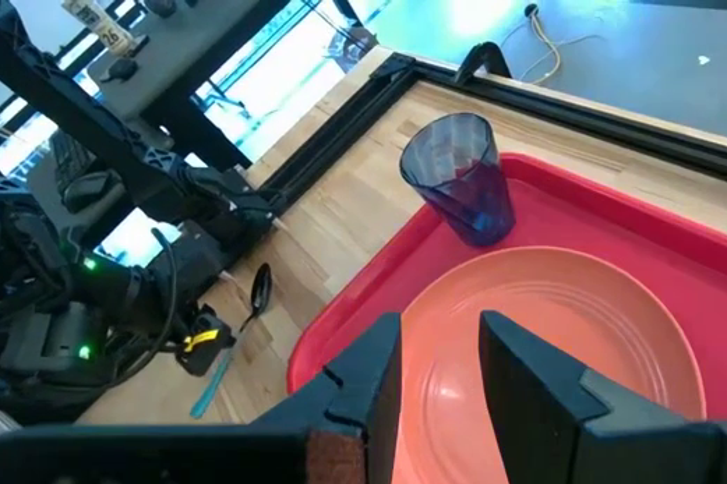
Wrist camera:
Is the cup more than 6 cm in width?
yep
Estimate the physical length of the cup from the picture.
12.9 cm
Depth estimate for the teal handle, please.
53.5 cm
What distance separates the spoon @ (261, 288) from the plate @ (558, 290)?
38.0 cm
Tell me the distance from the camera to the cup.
38.7 cm
